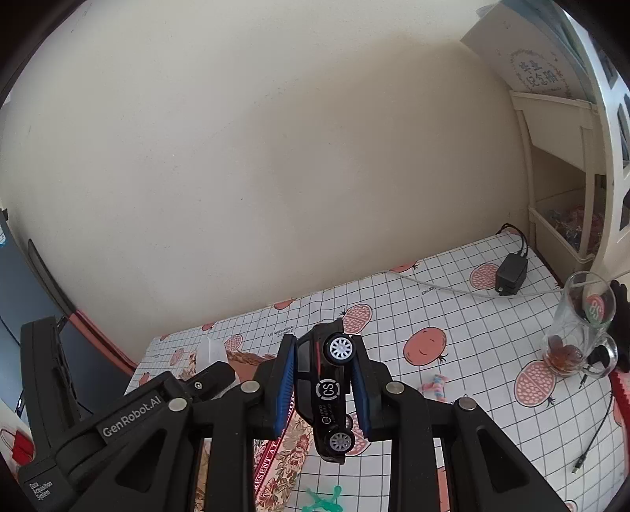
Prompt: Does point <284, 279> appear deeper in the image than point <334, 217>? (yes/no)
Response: Yes.

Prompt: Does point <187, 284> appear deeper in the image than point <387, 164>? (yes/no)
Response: Yes.

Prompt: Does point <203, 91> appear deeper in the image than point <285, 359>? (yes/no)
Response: Yes.

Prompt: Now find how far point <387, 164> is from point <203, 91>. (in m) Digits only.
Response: 0.408

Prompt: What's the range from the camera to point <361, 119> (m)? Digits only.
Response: 0.370

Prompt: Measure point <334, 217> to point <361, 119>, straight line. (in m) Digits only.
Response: 0.213

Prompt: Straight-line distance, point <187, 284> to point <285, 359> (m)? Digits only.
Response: 0.704

